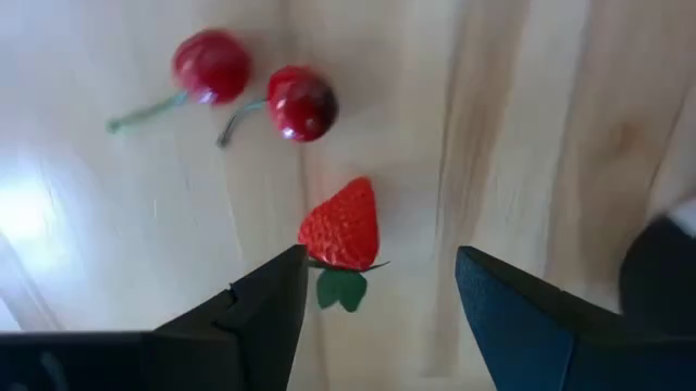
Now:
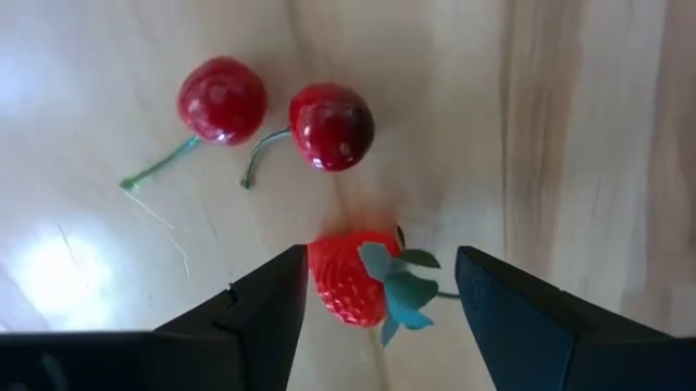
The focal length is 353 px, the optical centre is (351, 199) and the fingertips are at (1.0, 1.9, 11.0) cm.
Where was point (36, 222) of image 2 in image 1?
[25, 152]
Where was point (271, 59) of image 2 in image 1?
[259, 37]
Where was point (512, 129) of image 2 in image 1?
[453, 131]
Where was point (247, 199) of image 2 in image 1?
[221, 156]
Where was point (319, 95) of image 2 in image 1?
[294, 76]
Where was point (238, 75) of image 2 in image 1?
[229, 47]
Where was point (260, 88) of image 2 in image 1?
[247, 60]
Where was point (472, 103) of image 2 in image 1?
[423, 101]
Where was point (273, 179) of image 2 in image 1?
[247, 141]
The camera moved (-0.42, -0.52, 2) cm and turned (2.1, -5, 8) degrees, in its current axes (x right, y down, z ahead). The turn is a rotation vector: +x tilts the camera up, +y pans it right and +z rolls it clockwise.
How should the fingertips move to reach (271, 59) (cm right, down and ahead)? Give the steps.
Same point in image 1: (259, 37)
Lens distortion: small
Corrected for the turn = (259, 37) rotated by (-2.1, 5, -8) degrees = (272, 67)
Disparity in y = 67 - 59 = 8 px, too small to triangulate
Estimated depth ≈ 10.2 cm
Right of the camera = (x - centre x) · depth / focal length = (271 - 351) · 10.2 / 353 = -2.3 cm
Down from the camera = (y - centre y) · depth / focal length = (59 - 199) · 10.2 / 353 = -4.0 cm
From the fingertips = (right, down, depth) - fingertips = (-2.3, -4.0, 10.2) - (1.0, 1.9, 11.0) = (-3.3, -5.9, -0.8) cm
Between the fingers? no
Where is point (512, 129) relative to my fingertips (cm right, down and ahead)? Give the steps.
Same point in image 1: (453, 131)
Lens distortion: small
Corrected for the turn = (453, 131) rotated by (-2.1, 5, -8) degrees = (476, 127)
Disparity in x = 476 - 512 = -36 px
Pixels from centre = 476 - 351 = 125 px
Depth = (focal length · move right - pixels from centre · move ahead) / disparity = (353 · (-0.42) - 125 · 2) / (-36) = (-148.26 - 250) / (-36) = -398.26 / (-36) = 11.1 cm
Right of the camera = (x - centre x) · depth / focal length = (512 - 351) · 11.1 / 353 = 5.1 cm
Down from the camera = (y - centre y) · depth / focal length = (129 - 199) · 11.1 / 353 = -2.2 cm
From the fingertips = (right, down, depth) - fingertips = (5.1, -2.2, 11.1) - (1.0, 1.9, 11.0) = (4.1, -4.1, 0.1) cm
Between the fingers? no
